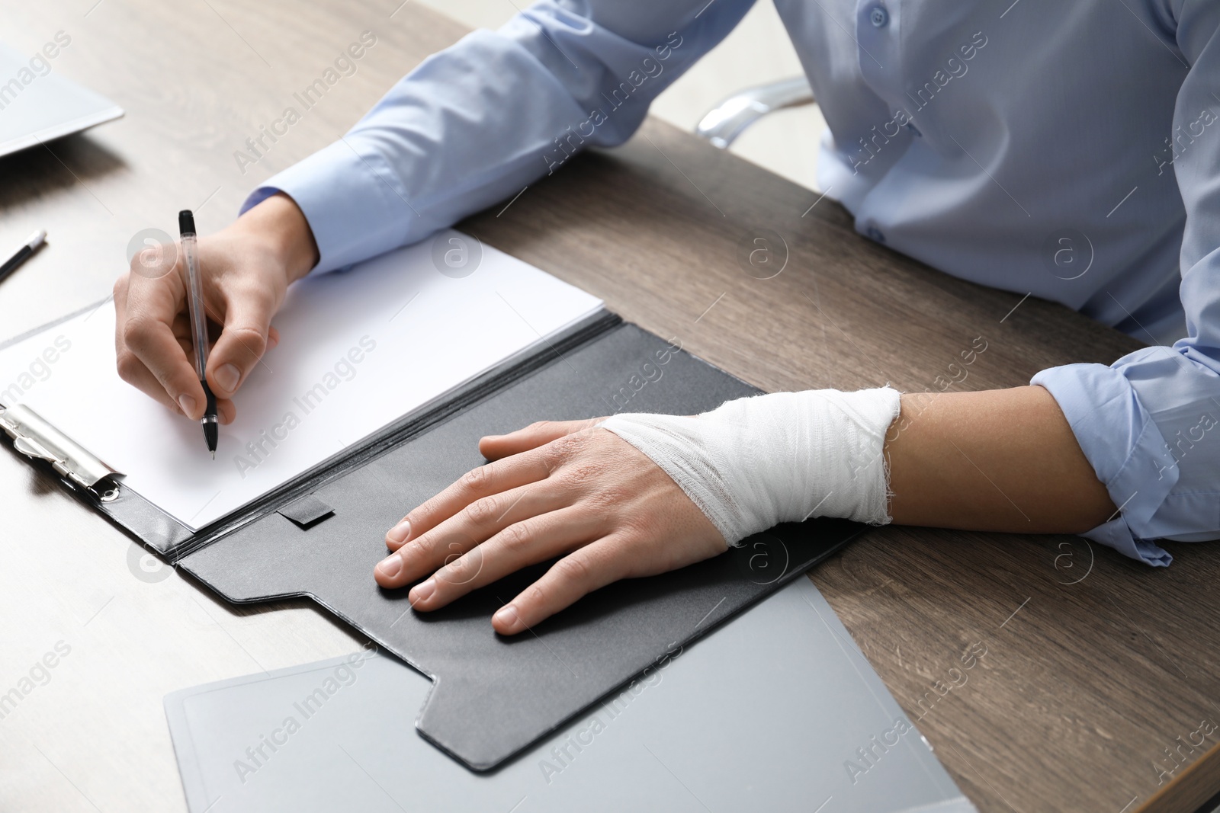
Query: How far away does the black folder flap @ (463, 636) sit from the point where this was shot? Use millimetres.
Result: Depth: 658 millimetres.
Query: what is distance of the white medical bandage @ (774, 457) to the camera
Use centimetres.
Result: About 71.8 centimetres from the camera.
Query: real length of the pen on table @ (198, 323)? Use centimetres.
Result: 14.1 centimetres.
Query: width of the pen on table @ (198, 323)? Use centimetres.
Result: It measures about 0.8 centimetres.
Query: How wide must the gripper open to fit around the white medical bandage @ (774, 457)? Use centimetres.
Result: About 6.7 centimetres, judging by the image.
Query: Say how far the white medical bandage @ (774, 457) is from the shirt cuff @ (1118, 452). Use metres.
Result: About 0.176 metres, straight-line.
